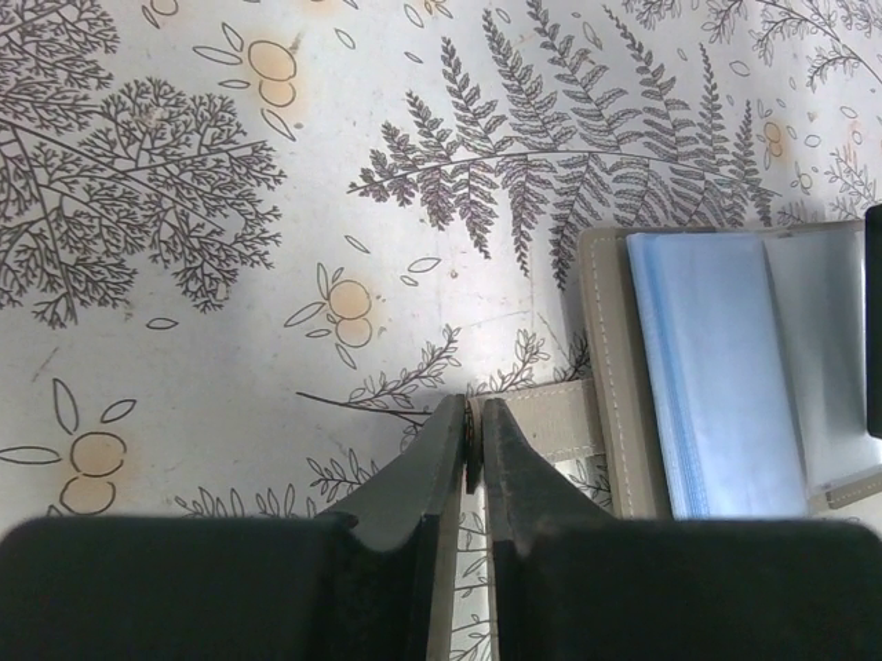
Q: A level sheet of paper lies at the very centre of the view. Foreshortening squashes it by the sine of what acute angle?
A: 66 deg
